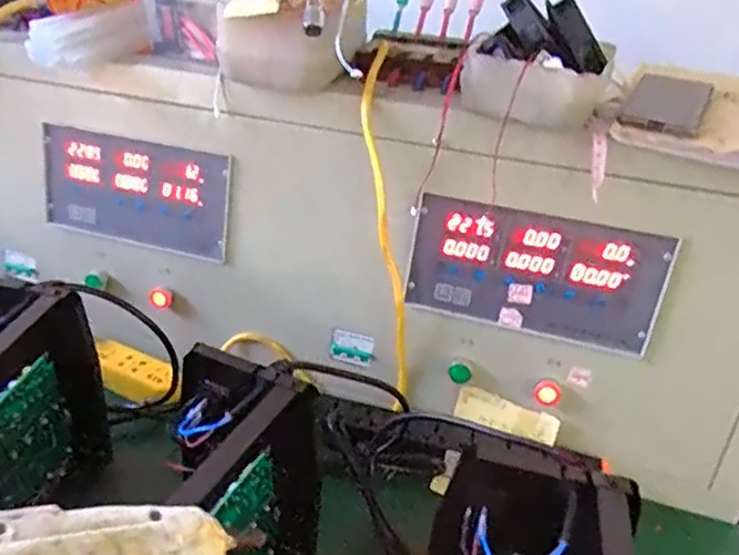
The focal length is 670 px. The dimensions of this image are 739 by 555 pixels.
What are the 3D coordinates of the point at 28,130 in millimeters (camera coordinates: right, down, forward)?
(-460, -197, 875)

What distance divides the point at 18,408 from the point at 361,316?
0.418 meters

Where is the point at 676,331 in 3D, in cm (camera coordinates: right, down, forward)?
(32.6, 6.0, 74.9)

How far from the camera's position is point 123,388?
879 millimetres

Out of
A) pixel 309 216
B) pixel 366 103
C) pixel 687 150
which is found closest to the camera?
pixel 687 150

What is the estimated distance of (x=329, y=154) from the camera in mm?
821

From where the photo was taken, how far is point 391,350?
84.7 centimetres

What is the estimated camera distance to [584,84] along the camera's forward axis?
0.668 m

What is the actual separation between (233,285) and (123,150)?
0.743 ft

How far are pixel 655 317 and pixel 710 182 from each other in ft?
0.494

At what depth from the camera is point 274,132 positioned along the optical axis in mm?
804

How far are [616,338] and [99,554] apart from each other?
64.2cm

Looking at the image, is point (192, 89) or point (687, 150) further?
point (192, 89)

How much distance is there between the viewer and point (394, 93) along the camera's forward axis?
81.0 cm

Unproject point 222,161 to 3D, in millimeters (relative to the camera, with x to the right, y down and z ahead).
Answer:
(-182, -141, 813)

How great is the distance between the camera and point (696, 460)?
30.83 inches

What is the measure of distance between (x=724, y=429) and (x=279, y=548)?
0.500 meters

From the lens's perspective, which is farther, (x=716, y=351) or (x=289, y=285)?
(x=289, y=285)

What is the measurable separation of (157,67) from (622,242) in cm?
59.8

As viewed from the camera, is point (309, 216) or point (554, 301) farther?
point (309, 216)

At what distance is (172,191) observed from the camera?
0.845 m

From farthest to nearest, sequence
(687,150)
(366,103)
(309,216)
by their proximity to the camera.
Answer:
1. (309,216)
2. (366,103)
3. (687,150)

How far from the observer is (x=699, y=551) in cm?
82.3
